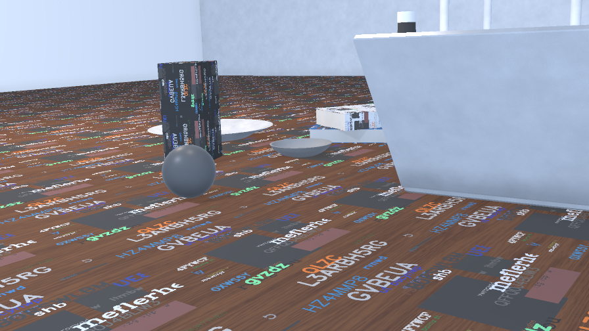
Depth to the box near <190, 106>, please. Answer in a sentence. The depth is 943 mm.
What's the distance from my viewpoint to the bowl near <300, 144>? Tell me briefly. 1072 mm, roughly.
What's the depth of the ball near <188, 171> in this frame? Answer in a sentence. The camera is 723 mm from the ball near <188, 171>.
Need depth of point <167, 80> from the camera. Tell me briefly. Around 944 mm.
Taking point <549, 192> as the reference, how far behind it is point <187, 109> in depth? Tell me briefly. By about 296 mm.
